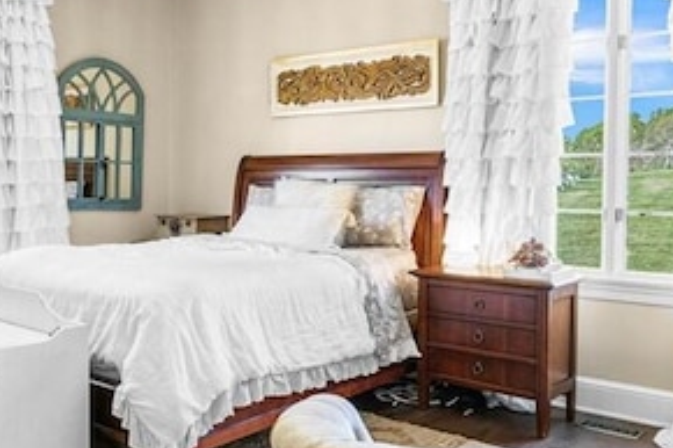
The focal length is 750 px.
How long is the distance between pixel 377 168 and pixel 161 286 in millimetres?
2143

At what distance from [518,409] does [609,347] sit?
1.86ft

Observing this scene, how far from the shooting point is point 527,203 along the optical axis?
165 inches

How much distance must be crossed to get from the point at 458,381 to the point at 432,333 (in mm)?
270

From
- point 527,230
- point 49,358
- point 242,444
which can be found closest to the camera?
point 49,358

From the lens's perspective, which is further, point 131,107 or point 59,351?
point 131,107

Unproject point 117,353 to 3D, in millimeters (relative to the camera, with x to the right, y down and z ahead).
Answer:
(-863, 510, 2873)

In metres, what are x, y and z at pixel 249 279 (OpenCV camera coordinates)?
(-0.38, 0.24, 3.24)

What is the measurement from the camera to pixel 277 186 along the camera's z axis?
4874 millimetres

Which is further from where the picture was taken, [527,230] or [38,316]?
[527,230]

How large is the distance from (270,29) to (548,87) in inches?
82.7

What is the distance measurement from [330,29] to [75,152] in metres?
1.99

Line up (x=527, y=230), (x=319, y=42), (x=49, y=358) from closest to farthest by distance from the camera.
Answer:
1. (x=49, y=358)
2. (x=527, y=230)
3. (x=319, y=42)

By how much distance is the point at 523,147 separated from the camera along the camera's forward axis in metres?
4.16

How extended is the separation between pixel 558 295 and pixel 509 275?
0.79ft

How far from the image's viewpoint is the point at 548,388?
3.75 metres

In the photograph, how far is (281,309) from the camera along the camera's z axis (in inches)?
130

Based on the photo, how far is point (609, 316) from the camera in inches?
165

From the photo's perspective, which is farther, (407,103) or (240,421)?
(407,103)

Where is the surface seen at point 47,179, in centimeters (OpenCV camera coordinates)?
(-192, -29, 477)

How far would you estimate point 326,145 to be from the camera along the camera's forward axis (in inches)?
201

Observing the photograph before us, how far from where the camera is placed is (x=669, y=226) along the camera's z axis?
4.04 meters

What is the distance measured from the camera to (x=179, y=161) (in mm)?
5937
